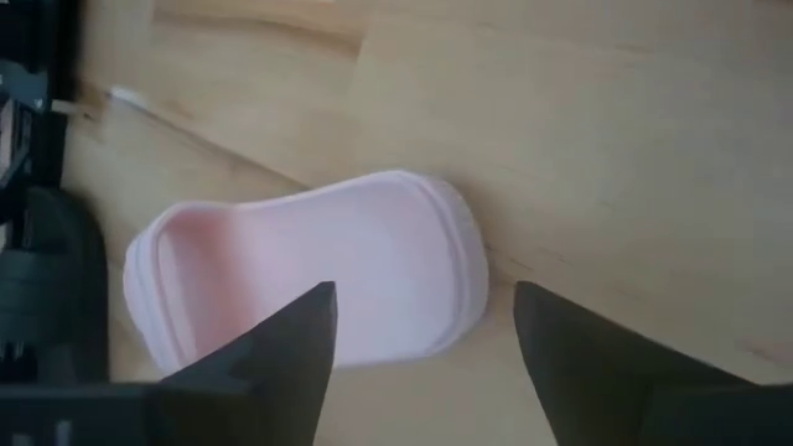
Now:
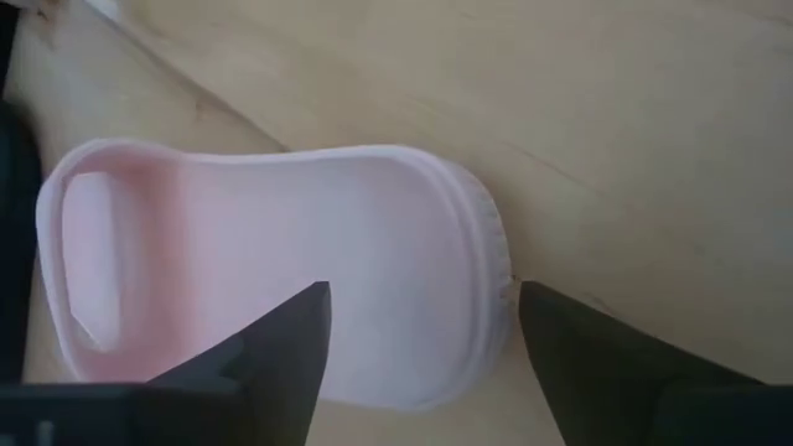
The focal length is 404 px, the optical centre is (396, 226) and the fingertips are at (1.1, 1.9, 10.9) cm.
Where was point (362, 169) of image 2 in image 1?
[367, 194]
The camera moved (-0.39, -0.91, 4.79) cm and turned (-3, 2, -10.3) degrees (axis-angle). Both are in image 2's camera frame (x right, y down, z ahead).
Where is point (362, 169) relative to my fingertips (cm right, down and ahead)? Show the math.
Match in image 1: (367, 194)
Lens distortion: small
Corrected for the turn = (367, 194) rotated by (3, -2, 10.3) degrees = (361, 167)
Shift in y = 167 − 169 = -2 px, too small to triangulate
Estimated depth ≈ 12.5 cm
Right of the camera = (x − centre x) × depth ÷ focal length = (362 − 396) × 12.5 ÷ 404 = -1.1 cm
Down from the camera = (y − centre y) × depth ÷ focal length = (169 − 226) × 12.5 ÷ 404 = -1.8 cm
From the fingertips = (right, down, depth) − fingertips = (-1.1, -1.8, 12.5) − (1.1, 1.9, 10.9) = (-2.2, -3.7, 1.6) cm
Between the fingers? no
